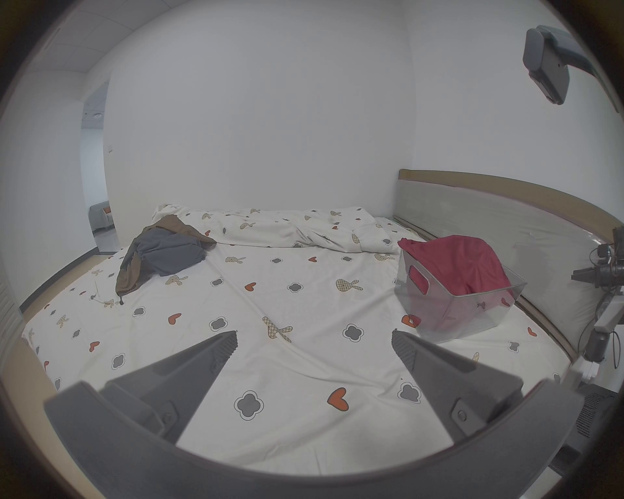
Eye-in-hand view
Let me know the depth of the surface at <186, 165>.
approx. 1073 mm
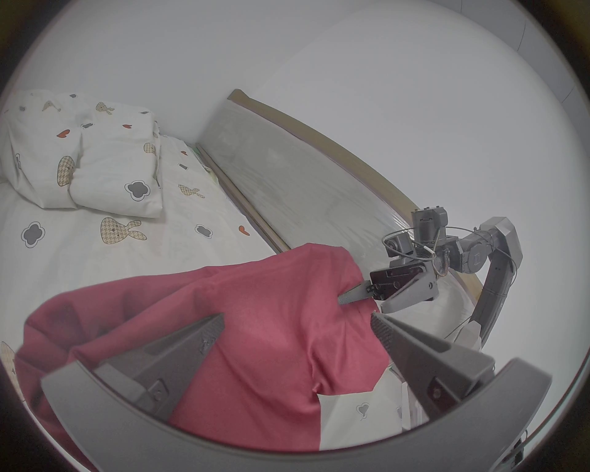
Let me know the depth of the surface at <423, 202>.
approx. 461 mm
